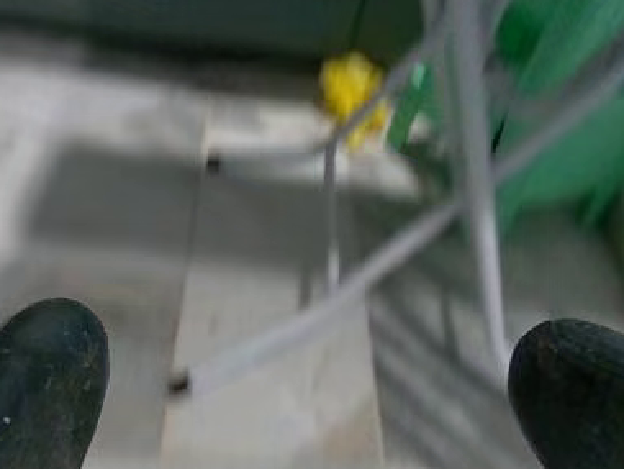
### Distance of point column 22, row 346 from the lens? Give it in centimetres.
around 8 cm

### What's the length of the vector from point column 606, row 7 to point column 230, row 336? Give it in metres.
around 0.67 m

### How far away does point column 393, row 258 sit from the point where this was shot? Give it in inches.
around 31 in

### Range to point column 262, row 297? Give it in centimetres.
around 99 cm

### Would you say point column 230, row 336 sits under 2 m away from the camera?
yep

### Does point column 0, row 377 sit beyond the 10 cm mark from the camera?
nope

